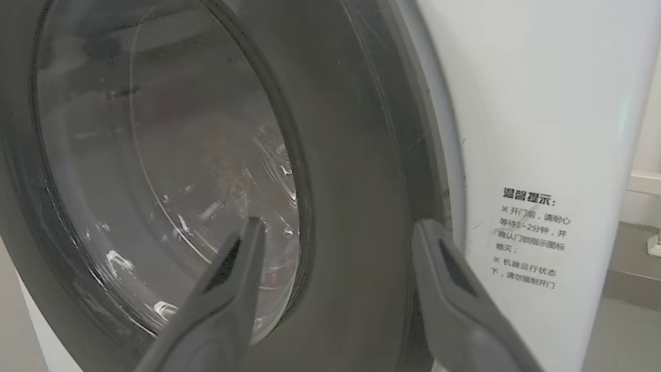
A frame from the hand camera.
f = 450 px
washing machine door position in the image: x=345, y=104
depth at point x=628, y=245: 94.1 cm
depth at point x=307, y=13: 16.0 cm
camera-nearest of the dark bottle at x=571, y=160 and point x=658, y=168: not in view
